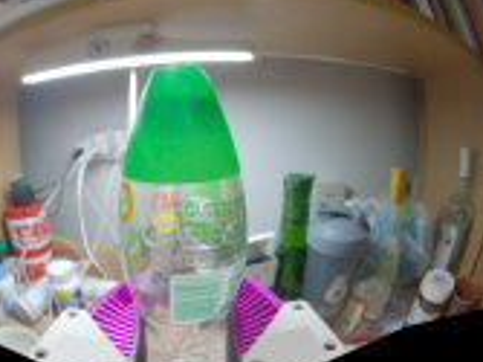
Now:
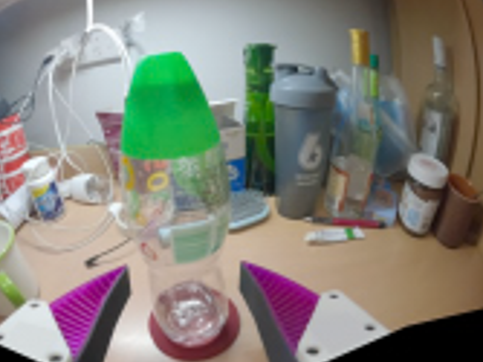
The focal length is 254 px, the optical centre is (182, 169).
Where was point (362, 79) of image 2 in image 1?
[394, 216]
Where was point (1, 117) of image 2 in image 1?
[24, 204]
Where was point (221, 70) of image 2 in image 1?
[252, 184]
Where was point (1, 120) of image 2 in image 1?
[24, 207]
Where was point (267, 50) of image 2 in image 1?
[307, 182]
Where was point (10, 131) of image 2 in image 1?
[33, 222]
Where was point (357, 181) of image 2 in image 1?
[373, 305]
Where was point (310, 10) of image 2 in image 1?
[345, 119]
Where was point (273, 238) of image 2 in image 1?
hidden
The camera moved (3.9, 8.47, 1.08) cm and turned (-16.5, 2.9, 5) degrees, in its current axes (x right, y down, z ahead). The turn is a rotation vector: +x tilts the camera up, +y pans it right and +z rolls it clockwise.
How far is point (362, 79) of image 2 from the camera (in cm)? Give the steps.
Same point in image 1: (394, 216)
Lens distortion: too large to triangulate
Depth ≈ 25.6 cm
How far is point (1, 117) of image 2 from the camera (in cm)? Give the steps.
Same point in image 1: (24, 204)
Lens distortion: too large to triangulate
Depth ≈ 42.9 cm
